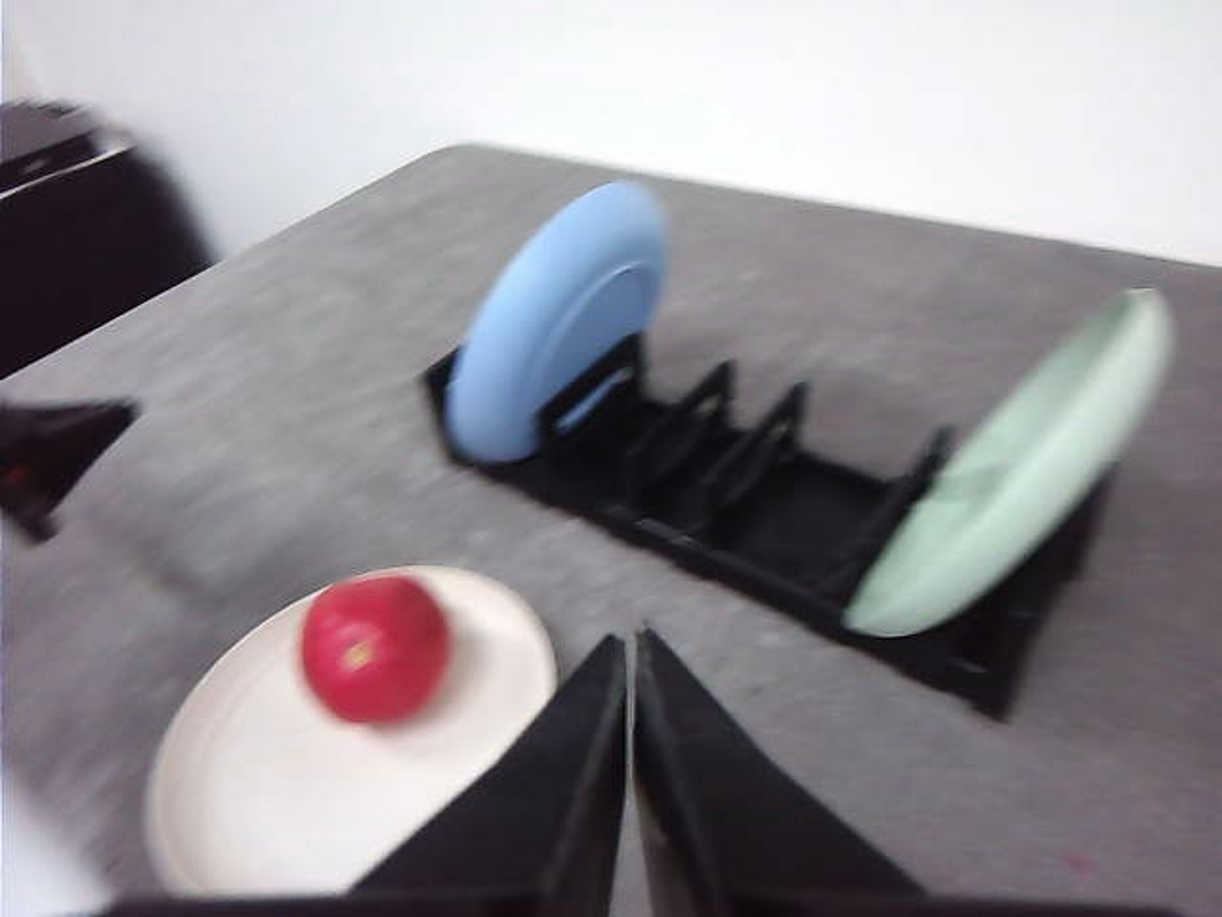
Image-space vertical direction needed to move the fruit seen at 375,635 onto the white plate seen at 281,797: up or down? down
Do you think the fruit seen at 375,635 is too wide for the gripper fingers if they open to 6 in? No.
